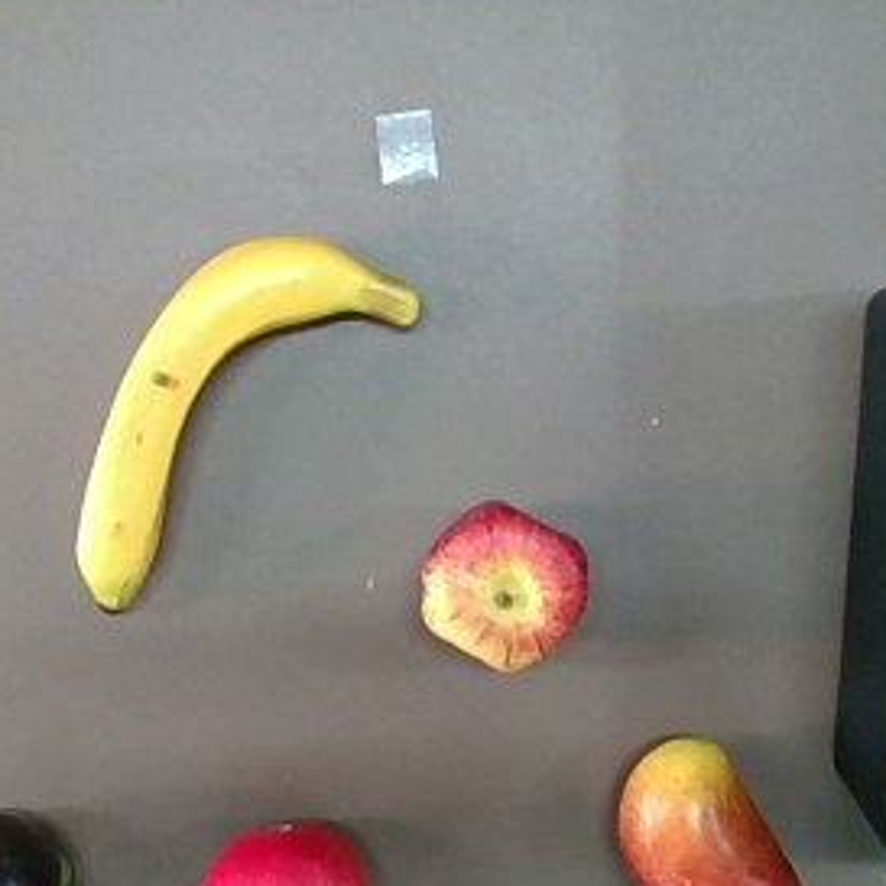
Would it be false to say the apple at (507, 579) is to the right of the banana from the camera's view? Answer: no
Treating the picture as a map oriented with south at the top, which is further south: the apple or the banana? Answer: the banana
Suppose the wrist-camera picture is spun 180 degrees. Of the apple or the banana, which ends up closer to the image's bottom? Answer: the banana
Which sits closer to the frame's right border: the banana or the apple? Answer: the apple
